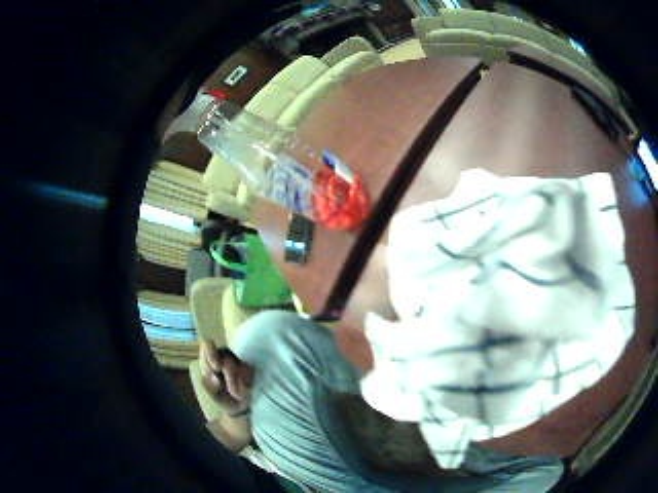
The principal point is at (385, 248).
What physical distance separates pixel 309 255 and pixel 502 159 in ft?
1.03

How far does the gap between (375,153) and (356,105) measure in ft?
0.81

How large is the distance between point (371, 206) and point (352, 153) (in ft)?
0.44

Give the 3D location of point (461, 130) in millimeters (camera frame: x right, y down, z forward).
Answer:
(101, -159, 174)

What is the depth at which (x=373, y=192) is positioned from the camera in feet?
0.69

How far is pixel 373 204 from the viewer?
20.7 centimetres

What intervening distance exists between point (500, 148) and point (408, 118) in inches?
6.14

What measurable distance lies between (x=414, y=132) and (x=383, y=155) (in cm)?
5.7

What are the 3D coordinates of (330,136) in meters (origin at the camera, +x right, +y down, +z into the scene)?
(-0.135, -0.271, 0.333)

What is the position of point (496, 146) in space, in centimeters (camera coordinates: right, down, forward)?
(13.5, -12.5, 15.1)

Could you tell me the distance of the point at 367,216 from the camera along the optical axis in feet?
0.69

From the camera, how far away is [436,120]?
0.20 meters

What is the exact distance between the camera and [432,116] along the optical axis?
0.20 m

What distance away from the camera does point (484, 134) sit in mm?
160

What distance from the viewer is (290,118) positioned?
786 mm

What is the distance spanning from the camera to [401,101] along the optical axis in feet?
0.79

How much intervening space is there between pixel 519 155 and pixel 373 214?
0.663ft

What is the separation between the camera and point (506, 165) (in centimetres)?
14.2
